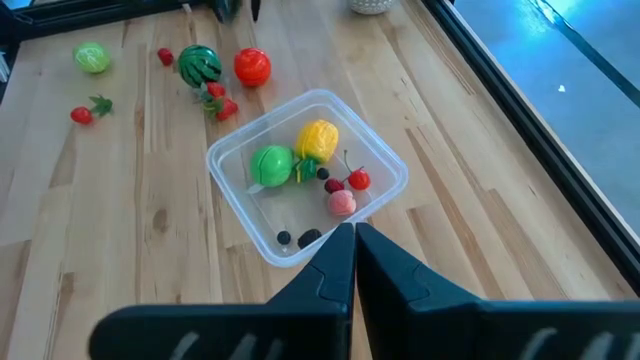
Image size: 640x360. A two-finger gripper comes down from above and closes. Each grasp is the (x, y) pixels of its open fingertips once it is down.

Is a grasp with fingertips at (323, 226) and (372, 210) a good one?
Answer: No

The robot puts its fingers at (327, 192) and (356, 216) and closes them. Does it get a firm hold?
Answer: No

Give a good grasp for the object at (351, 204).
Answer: [[322, 202], [357, 194]]

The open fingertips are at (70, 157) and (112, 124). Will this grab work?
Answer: No

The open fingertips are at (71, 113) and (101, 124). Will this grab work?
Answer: Yes

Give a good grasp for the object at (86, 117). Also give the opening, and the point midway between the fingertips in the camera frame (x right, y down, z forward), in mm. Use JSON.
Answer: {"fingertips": [[63, 133], [107, 106]], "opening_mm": 67, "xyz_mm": [-344, -89, 468]}

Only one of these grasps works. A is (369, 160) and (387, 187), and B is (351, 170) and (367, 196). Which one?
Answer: B

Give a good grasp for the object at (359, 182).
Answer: [[343, 165], [374, 202]]

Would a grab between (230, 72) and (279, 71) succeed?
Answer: Yes

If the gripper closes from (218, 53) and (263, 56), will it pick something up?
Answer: No

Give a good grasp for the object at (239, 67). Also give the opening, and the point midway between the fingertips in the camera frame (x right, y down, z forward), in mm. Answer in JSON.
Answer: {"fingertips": [[232, 75], [276, 74]], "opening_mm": 67, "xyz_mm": [-105, -159, 490]}

